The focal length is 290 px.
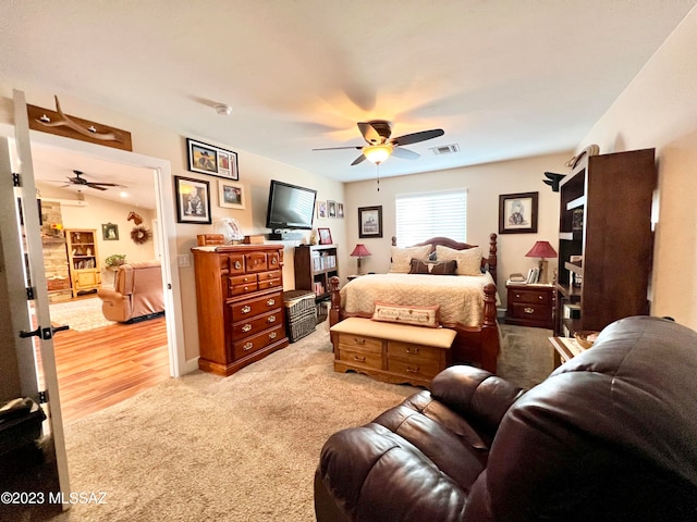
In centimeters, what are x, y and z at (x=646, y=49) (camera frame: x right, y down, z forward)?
(185, -131, 180)

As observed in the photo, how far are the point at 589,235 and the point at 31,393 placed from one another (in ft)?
12.7

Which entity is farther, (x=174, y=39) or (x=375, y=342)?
(x=375, y=342)

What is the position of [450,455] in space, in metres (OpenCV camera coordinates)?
(0.41, 0.79, 1.18)

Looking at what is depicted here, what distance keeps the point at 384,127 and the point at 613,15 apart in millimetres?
1528

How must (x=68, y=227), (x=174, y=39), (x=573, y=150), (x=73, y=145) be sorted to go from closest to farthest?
(x=174, y=39)
(x=73, y=145)
(x=573, y=150)
(x=68, y=227)

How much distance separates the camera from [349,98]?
7.63 ft

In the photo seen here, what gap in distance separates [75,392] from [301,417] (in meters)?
2.23

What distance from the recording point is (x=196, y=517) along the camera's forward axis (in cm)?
144

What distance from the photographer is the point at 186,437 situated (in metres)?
2.02

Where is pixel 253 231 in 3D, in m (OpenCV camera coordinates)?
(-1.27, -0.40, 3.87)

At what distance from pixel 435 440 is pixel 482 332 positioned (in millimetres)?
1700

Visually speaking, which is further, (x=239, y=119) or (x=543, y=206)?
(x=543, y=206)

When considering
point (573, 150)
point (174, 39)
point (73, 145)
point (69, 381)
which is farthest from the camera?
point (573, 150)

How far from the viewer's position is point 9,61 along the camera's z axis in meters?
1.75

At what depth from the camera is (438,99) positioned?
242cm

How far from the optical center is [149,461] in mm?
1809

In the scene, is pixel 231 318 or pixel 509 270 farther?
pixel 509 270

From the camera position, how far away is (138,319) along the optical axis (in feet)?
16.6

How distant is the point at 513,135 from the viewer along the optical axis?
11.0 ft

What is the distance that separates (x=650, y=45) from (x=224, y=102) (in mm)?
2901

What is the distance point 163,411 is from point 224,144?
2795mm

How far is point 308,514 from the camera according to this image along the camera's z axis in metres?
1.43
